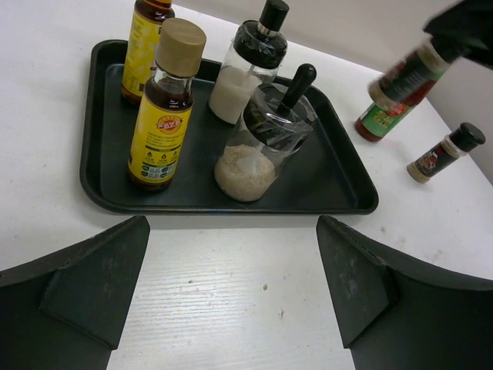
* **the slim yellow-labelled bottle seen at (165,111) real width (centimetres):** 3.6
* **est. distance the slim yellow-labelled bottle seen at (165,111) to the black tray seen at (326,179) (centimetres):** 25.4
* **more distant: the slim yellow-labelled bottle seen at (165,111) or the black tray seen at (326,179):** black tray
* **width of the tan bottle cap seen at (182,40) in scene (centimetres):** 2.7
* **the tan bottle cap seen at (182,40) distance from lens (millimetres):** 179
